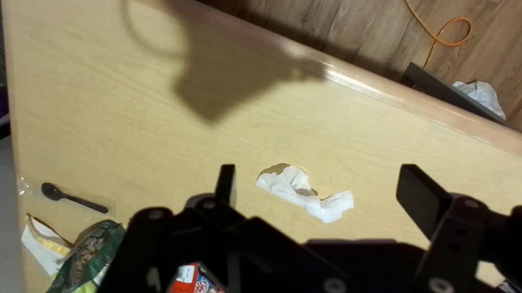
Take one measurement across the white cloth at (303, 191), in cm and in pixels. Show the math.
Physical size ≈ 14.7 cm
Edges: (263, 173), (345, 210)
Size in the image = sqrt((345 - 263)^2 + (210 - 173)^2) = 90 px
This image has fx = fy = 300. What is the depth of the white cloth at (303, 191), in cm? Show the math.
Depth = focal length * physical size / size in the image = 300 * 14.7 / 90 = 49.0 cm
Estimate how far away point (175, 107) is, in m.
0.457
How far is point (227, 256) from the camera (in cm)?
9.9
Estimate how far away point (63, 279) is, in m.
0.502
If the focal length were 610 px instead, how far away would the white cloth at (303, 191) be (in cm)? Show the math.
Depth = focal length * physical size / size in the image = 610 * 14.7 / 90 = 99.6 cm
